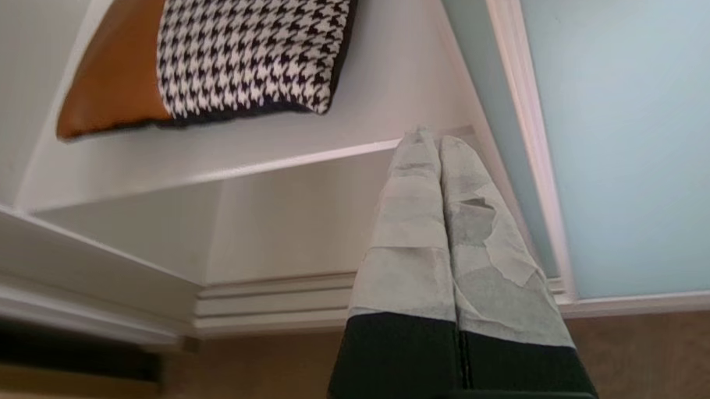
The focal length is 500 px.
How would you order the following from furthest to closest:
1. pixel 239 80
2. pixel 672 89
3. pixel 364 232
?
1. pixel 364 232
2. pixel 239 80
3. pixel 672 89

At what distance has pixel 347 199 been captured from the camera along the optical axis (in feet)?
3.712

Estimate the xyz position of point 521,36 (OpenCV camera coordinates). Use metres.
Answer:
(0.094, -0.092, 0.274)

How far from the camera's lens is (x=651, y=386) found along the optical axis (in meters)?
0.823

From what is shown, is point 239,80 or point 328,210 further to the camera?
point 328,210

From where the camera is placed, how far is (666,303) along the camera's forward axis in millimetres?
834

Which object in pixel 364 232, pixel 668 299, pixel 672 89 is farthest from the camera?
pixel 364 232

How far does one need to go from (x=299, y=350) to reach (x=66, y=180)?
0.589 meters

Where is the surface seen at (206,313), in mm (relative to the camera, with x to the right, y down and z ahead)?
(-336, 258, 1175)

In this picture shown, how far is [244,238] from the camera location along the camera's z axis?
120.6 cm

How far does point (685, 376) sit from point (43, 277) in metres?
1.072

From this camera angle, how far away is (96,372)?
109.1cm

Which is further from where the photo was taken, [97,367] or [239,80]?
[97,367]

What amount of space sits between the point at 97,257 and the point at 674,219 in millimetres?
927

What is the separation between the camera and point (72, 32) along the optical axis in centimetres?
90.6

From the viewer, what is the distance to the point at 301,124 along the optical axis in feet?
2.092

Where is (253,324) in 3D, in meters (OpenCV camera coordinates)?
(-0.219, 0.270, 1.117)

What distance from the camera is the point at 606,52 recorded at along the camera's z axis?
0.931 feet

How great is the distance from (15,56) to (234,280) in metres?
0.607

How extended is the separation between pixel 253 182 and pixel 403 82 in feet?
2.380

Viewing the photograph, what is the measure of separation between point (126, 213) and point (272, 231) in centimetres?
31.3

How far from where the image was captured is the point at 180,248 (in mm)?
1134

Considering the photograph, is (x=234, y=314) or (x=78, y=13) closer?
(x=78, y=13)
